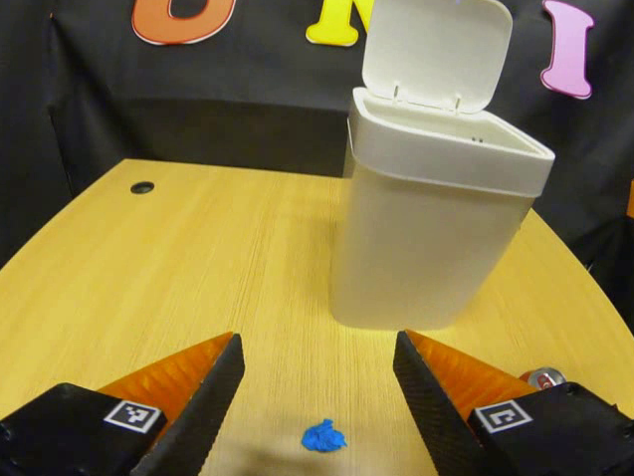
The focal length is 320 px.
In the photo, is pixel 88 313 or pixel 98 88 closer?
pixel 88 313

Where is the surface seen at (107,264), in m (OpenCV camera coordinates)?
(-0.279, 0.047, 0.360)

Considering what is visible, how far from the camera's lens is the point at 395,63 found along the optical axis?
0.973ft

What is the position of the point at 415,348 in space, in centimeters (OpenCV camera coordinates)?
(4.3, 5.7, 13.0)

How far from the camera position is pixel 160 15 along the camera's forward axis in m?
0.436

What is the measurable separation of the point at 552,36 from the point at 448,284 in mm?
666

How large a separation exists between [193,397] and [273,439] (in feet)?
0.625

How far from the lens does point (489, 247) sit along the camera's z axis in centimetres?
26.2

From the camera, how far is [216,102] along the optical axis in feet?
1.880

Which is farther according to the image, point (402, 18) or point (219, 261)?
point (219, 261)

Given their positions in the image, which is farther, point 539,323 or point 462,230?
point 539,323

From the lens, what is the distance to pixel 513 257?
46.3 centimetres

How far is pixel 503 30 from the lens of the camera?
0.241 metres

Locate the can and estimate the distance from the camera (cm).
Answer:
(546, 376), 24.3 cm

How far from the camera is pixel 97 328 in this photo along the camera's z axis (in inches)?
10.99

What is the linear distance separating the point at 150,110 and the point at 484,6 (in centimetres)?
65.6

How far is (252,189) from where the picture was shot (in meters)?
0.582

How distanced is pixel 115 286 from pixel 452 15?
0.532m
